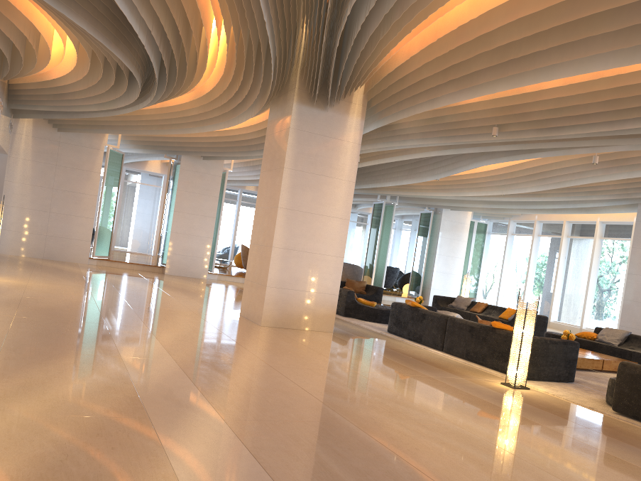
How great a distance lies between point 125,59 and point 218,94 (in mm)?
2731

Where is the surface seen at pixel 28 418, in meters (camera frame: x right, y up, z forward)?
(-1.77, -1.08, 3.87)

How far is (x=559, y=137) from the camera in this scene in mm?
9385

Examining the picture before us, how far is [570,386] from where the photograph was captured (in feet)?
26.4

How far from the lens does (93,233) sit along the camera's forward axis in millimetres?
19544

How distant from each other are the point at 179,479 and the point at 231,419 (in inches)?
48.0

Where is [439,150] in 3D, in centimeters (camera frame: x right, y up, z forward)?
(232, 175, 1221)

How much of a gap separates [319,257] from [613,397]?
5018 mm

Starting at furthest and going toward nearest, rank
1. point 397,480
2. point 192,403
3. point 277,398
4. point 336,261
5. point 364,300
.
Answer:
point 364,300 > point 336,261 > point 277,398 > point 192,403 > point 397,480

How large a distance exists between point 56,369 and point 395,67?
5.84 m

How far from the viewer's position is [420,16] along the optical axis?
7025 mm

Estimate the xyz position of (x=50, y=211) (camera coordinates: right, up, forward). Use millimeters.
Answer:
(-7398, 785, 17805)

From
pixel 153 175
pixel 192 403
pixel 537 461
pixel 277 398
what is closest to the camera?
pixel 537 461

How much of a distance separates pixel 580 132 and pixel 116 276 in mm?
11197

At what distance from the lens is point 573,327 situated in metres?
19.0

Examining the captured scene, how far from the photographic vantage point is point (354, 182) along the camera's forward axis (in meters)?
10.4

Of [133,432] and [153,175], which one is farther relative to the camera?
[153,175]

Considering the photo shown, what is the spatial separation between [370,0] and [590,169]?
7760mm

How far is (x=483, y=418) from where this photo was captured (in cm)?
551

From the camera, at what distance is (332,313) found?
10.3 metres

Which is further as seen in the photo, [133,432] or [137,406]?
[137,406]

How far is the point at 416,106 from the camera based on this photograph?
9.35 m

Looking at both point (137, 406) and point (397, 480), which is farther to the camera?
point (137, 406)
